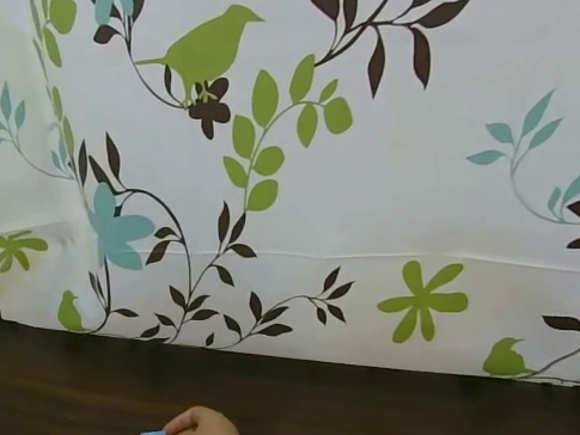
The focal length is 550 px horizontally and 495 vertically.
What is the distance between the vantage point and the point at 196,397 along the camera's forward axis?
2.385 feet

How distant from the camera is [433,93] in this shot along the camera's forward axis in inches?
23.00

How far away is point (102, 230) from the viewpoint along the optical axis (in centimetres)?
61.5

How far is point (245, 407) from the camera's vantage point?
0.724m

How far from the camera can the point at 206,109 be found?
0.556 metres

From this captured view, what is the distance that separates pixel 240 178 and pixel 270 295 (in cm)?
18.2

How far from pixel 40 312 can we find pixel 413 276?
506 mm

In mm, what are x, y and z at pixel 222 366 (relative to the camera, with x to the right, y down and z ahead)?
(-95, 243, 800)

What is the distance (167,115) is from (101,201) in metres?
0.129

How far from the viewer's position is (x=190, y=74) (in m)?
0.540

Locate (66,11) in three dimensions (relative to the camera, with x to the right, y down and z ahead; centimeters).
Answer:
(-20.3, -21.4, 49.6)

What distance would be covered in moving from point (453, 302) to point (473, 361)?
12.1cm

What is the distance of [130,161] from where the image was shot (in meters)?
0.569

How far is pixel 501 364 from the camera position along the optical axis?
79.1 centimetres

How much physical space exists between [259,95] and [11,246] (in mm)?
399

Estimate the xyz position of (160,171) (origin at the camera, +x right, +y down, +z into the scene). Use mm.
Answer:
(-136, -56, 581)

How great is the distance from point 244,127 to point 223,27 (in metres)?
0.104

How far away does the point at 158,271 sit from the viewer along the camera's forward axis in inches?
25.61
